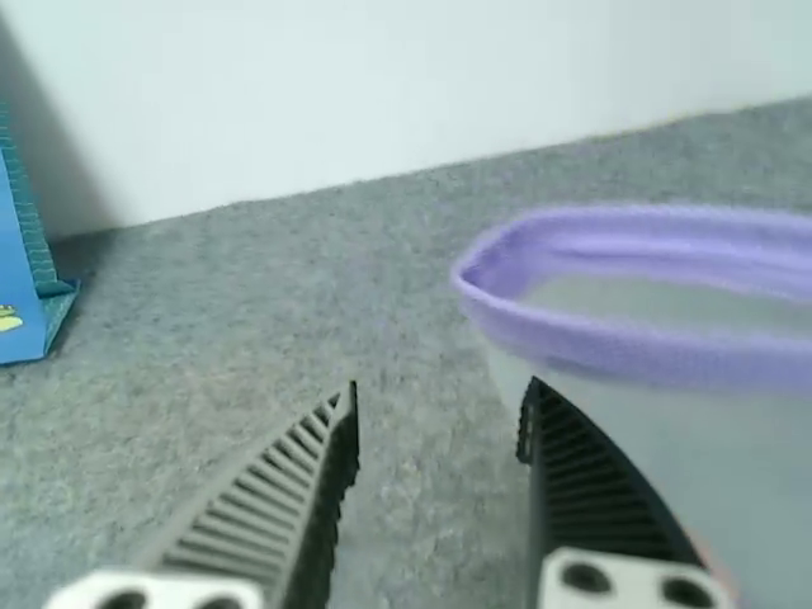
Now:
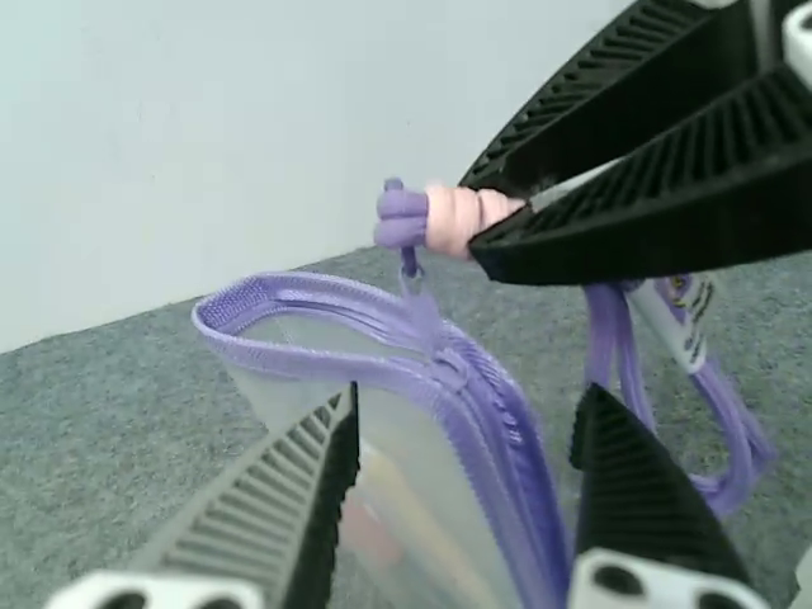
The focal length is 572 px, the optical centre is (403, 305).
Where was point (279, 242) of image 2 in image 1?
[491, 122]
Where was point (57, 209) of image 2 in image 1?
[252, 63]
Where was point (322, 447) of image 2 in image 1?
on the gripper
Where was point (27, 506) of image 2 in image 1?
[200, 394]
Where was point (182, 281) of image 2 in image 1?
[375, 157]
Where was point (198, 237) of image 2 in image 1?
[399, 108]
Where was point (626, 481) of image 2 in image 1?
on the gripper
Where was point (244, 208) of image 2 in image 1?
[456, 75]
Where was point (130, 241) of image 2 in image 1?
[325, 106]
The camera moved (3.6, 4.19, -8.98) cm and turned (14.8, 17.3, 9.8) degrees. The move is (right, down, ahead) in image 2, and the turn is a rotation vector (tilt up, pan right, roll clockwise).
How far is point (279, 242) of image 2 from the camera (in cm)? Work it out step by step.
Same point in image 1: (491, 122)
Lens distortion: small
Corrected for the turn = (491, 122) rotated by (-14.8, -17.3, -9.8) degrees = (298, 278)
Shift in y = 278 − 242 = 36 px
Pixels from centre = 278 − 305 = -27 px
Depth = (focal length × move down − pixels from centre × move ahead) / shift = (572 × 4.19 − (-27) × (-8.98)) / 36 = (2396.68 − 242.46) / 36 = 2154.22 / 36 = 59.8 cm
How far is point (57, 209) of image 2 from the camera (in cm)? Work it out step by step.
Same point in image 1: (252, 63)
Lens distortion: small
Corrected for the turn = (252, 63) rotated by (-14.8, -17.3, -9.8) degrees = (32, 248)
Shift in y = 248 − 209 = 39 px
Pixels from centre = 248 − 305 = -57 px
Depth = (focal length × move down − pixels from centre × move ahead) / shift = (572 × 4.19 − (-57) × (-8.98)) / 39 = (2396.68 − 511.86) / 39 = 1884.82 / 39 = 48.3 cm
